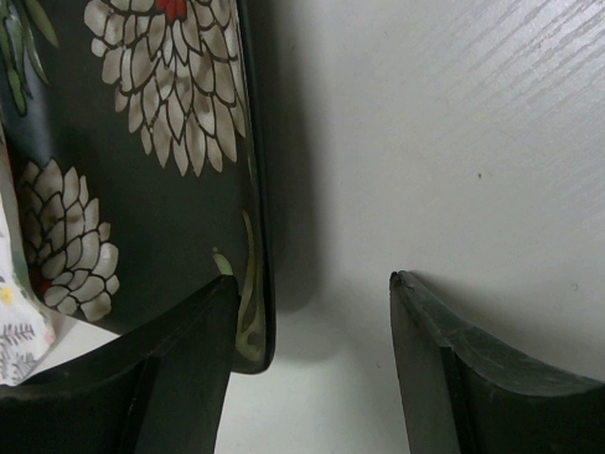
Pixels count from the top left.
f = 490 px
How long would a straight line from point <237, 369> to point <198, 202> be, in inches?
About 2.6 inches.

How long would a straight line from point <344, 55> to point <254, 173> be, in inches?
About 1.7 inches.

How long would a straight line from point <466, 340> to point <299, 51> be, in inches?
About 4.2 inches.

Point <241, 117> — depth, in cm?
About 16.1 centimetres.

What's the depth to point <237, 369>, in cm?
About 17.1 centimetres.

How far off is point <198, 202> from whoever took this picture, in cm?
About 19.5 centimetres.

